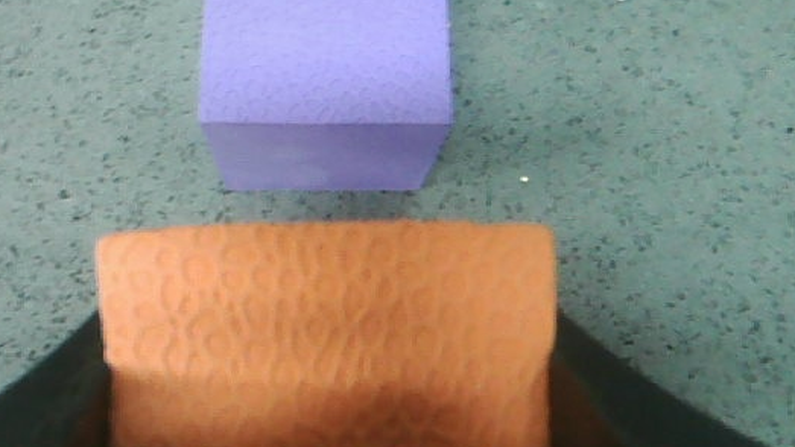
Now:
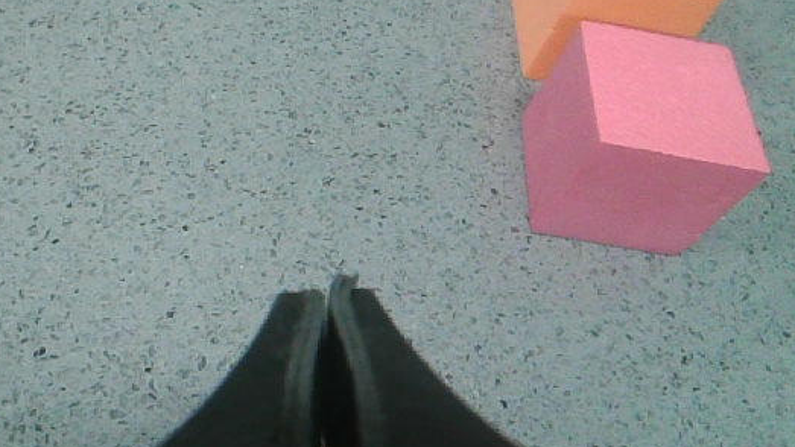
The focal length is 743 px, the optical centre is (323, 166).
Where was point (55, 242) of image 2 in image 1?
out of view
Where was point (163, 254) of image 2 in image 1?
out of view
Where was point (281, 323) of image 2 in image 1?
on the gripper
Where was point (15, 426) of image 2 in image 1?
out of view
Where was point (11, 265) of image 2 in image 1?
out of view
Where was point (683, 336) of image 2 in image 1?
out of view
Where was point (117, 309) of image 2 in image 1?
out of view
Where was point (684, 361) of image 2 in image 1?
out of view
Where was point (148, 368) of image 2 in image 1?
out of view
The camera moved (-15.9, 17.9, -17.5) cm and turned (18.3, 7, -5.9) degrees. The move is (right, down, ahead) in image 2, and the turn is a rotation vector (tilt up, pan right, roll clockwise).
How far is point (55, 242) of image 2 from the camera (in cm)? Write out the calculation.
In image 1: out of view, so can't triangulate
Estimated depth ≈ 25.2 cm
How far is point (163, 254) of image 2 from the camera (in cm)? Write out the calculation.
In image 1: out of view, so can't triangulate
Estimated depth ≈ 25.6 cm
